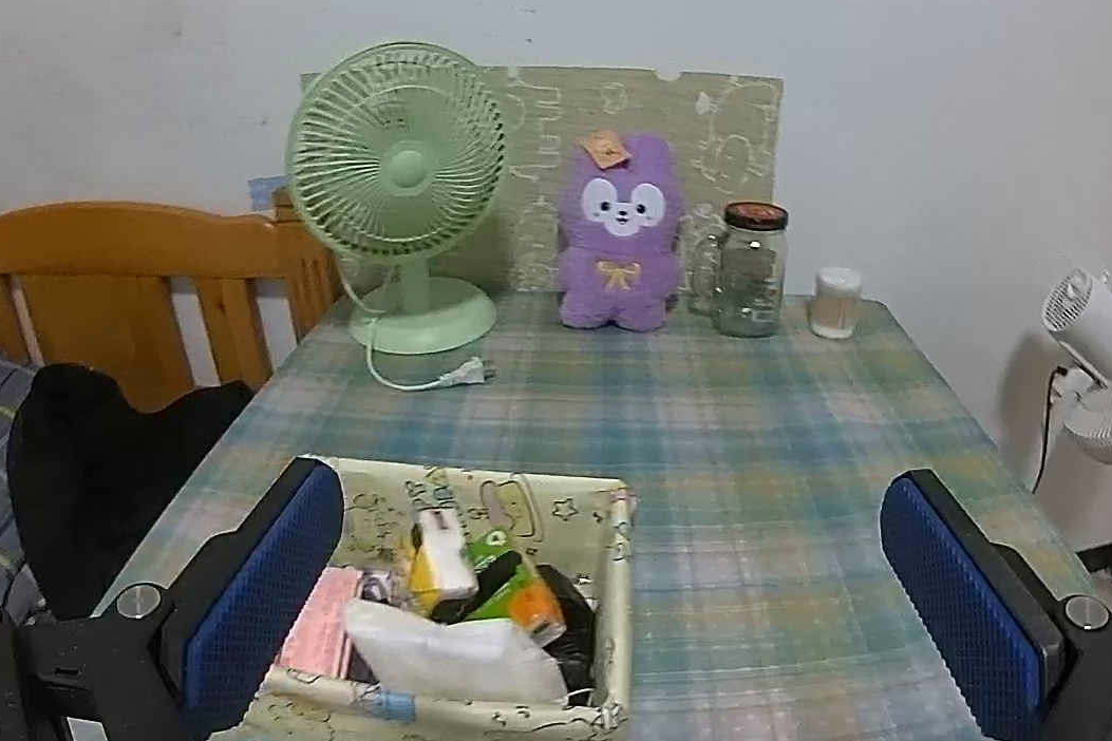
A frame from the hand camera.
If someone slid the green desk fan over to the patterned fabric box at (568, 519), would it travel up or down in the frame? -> Down.
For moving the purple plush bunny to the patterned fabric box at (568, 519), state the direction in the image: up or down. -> Down.
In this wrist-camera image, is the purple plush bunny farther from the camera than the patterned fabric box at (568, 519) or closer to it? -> Farther.
